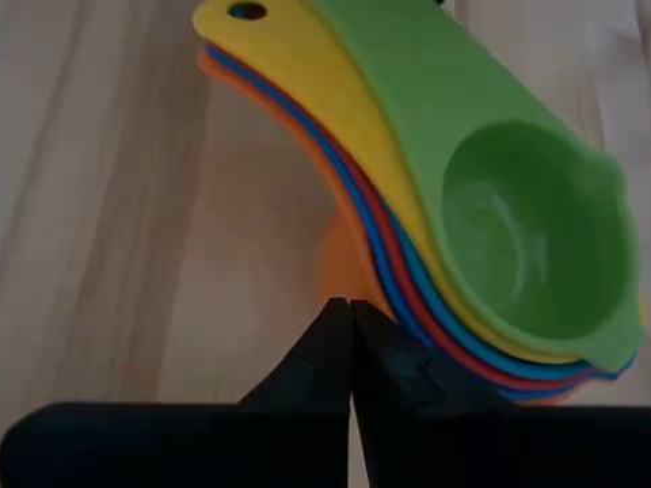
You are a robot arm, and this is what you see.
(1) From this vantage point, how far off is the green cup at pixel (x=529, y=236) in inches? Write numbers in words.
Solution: Five inches.
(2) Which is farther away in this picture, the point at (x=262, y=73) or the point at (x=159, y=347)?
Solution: The point at (x=159, y=347).
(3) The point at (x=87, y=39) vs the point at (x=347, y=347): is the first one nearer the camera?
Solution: No.
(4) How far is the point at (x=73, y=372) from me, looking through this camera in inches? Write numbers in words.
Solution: Five inches.
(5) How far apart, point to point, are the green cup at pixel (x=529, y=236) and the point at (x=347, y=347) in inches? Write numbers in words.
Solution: Three inches.
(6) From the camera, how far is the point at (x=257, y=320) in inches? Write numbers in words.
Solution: Six inches.
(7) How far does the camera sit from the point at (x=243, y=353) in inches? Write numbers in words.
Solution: Six inches.
